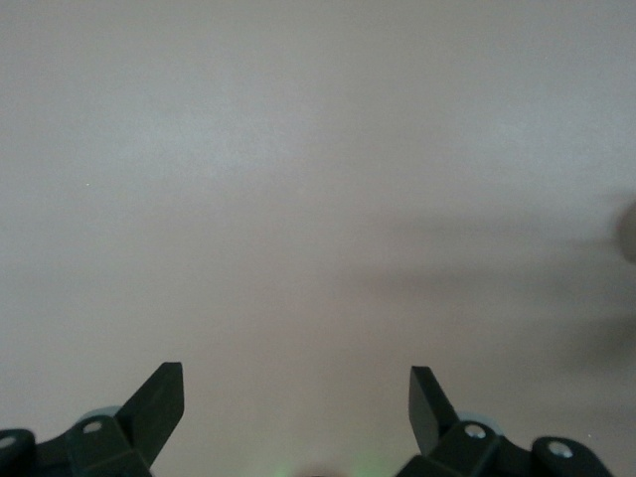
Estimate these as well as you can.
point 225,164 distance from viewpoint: 61 cm
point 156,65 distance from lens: 59 cm
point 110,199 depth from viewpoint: 62 cm
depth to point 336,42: 58 cm
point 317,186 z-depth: 61 cm
